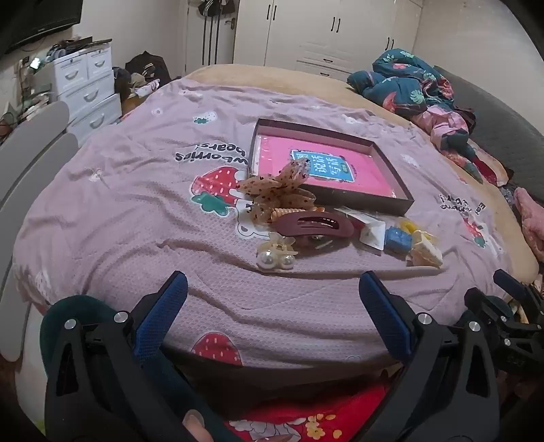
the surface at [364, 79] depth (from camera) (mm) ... 1144
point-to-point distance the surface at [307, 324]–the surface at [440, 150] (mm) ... 1051
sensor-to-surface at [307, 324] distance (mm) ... 192
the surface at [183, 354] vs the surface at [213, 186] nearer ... surface at [183, 354]
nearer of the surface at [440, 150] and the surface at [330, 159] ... surface at [330, 159]
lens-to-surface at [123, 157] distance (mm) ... 328
